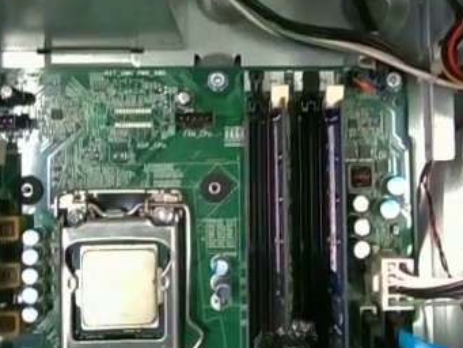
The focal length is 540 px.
[request] How wide is the square silver processor socket at column 120, row 275, so I know how far to open the claw?
[reply] 3.2 centimeters
